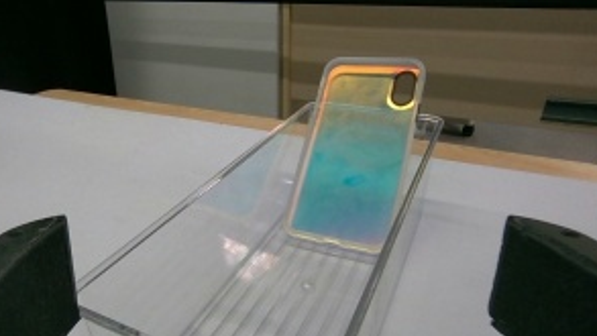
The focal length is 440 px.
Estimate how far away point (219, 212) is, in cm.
24.4
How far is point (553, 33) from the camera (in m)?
1.144
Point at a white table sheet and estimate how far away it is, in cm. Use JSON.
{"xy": [9, 157], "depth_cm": 45.7}
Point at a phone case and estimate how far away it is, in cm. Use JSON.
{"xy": [363, 121], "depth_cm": 31.7}
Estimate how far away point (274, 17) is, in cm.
145.7
